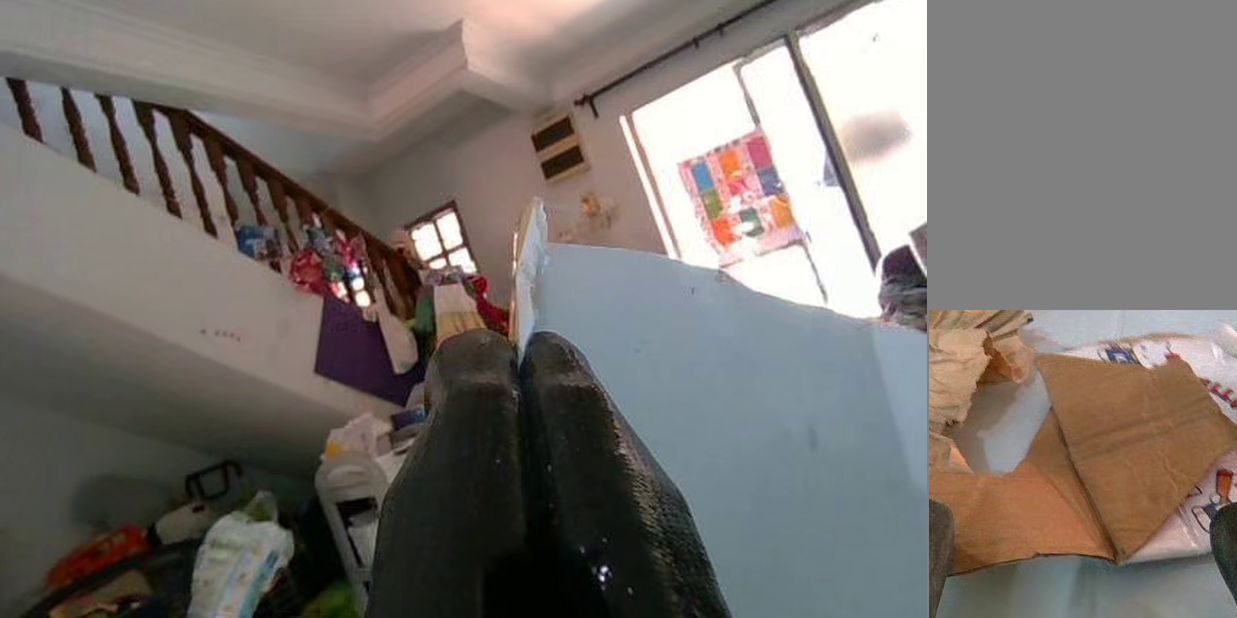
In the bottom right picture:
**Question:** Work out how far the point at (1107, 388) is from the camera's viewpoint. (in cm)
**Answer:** Estimated at 16.8 cm.

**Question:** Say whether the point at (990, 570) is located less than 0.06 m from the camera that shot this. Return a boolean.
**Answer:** False

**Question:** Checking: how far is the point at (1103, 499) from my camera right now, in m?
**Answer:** It's 0.128 m away.

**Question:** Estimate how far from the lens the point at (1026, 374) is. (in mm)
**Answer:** Around 192 mm.

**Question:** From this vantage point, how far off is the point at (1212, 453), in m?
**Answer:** Its depth is about 0.139 m.

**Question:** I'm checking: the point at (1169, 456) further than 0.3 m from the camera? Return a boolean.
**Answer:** False

